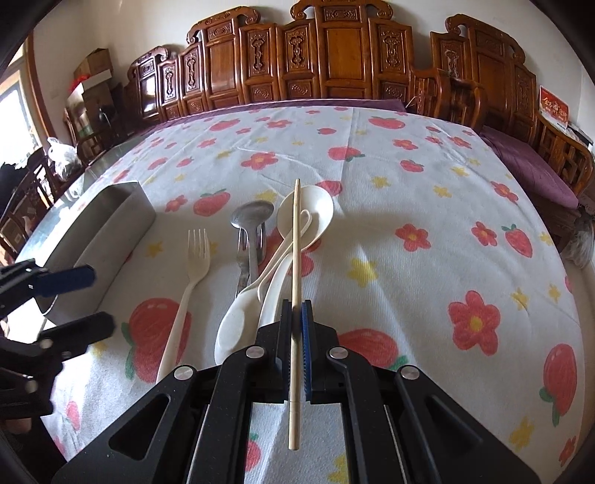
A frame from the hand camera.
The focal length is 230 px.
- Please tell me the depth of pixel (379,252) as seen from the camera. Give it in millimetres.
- Pixel (379,252) sits about 191 mm away.
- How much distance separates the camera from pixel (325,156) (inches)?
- The depth is 12.3 in.
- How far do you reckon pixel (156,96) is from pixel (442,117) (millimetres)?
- The distance is about 1800 mm.
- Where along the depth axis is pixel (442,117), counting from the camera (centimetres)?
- 48.0 cm, roughly.
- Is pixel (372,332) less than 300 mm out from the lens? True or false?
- True.
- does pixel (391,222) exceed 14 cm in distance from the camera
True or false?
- True.
